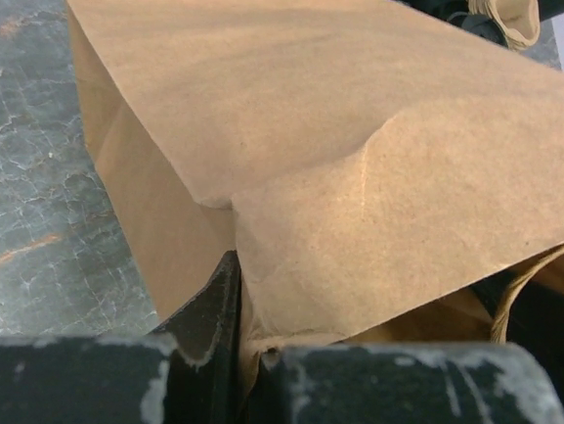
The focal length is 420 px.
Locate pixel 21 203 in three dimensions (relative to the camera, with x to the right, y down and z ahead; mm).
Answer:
(-196, -7, 300)

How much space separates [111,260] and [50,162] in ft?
0.299

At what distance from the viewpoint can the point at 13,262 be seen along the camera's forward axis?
293 mm

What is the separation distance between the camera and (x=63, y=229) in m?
0.313

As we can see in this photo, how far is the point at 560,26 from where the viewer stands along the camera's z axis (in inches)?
30.97

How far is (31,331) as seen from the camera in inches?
11.58

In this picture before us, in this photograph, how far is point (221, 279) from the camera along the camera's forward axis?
112mm

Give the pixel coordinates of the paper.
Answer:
(372, 137)

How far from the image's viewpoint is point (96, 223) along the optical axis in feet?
1.072

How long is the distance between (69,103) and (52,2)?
0.283ft

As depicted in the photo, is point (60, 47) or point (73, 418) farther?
point (60, 47)

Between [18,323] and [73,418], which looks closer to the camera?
[73,418]

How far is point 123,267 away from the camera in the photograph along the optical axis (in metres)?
0.335

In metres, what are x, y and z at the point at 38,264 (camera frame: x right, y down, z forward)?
(-0.183, 0.040, 0.302)

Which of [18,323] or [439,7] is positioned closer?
[18,323]

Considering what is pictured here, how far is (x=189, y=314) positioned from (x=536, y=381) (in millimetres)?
69

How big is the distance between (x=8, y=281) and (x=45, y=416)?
321 mm

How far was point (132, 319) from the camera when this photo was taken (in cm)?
33.3
